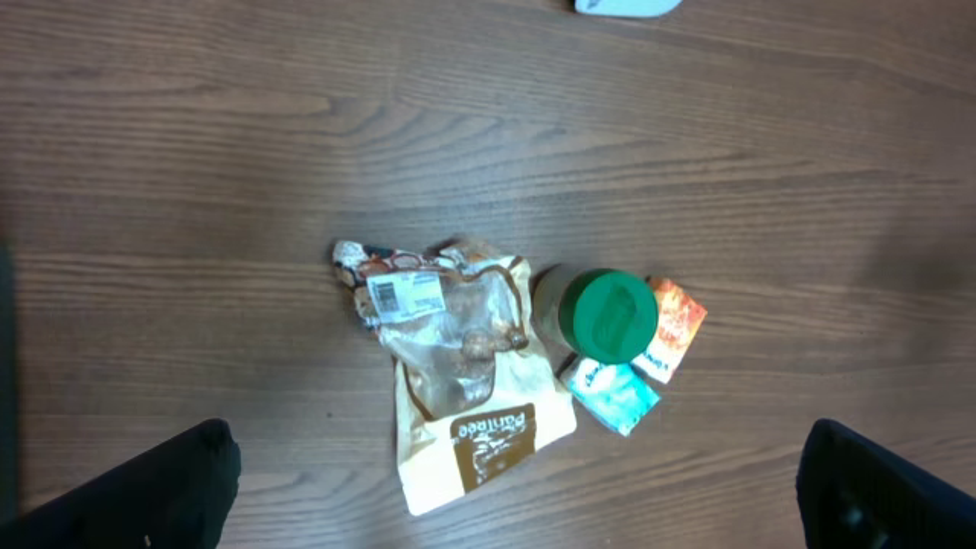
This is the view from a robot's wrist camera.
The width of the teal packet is 0.049m.
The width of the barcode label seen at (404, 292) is 0.047m.
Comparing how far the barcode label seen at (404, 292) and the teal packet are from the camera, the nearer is the barcode label.
